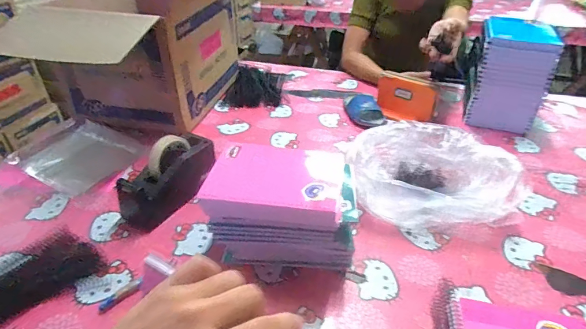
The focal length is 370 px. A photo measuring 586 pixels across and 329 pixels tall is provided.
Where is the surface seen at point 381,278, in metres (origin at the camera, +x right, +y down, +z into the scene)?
(0.143, 0.185, 0.599)

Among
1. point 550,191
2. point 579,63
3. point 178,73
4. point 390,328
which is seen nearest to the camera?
point 390,328

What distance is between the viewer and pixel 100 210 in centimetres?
73.6

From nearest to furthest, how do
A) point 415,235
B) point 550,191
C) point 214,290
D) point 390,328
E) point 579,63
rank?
point 214,290 → point 390,328 → point 415,235 → point 550,191 → point 579,63

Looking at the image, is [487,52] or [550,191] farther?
[487,52]

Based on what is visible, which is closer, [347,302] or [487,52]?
[347,302]

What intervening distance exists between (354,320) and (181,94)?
2.196ft

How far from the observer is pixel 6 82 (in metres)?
2.044

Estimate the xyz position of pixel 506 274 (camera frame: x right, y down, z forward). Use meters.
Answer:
(0.350, 0.180, 0.606)

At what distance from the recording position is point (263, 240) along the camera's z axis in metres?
0.599

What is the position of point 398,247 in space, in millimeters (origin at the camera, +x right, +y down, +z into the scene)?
(188, 148, 659)

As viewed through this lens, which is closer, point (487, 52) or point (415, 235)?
point (415, 235)

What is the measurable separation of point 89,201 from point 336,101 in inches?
29.04

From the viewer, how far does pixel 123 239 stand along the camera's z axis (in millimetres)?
668

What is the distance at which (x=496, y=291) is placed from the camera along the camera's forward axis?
579 mm

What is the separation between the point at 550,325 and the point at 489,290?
0.441ft

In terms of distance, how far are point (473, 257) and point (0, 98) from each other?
243.8 cm

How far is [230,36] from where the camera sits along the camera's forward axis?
3.793ft

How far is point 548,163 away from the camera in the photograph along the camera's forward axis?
868 mm

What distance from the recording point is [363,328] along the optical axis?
0.530 m

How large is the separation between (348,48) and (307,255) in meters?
0.936

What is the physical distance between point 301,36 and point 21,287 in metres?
2.435

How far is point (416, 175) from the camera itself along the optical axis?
809mm
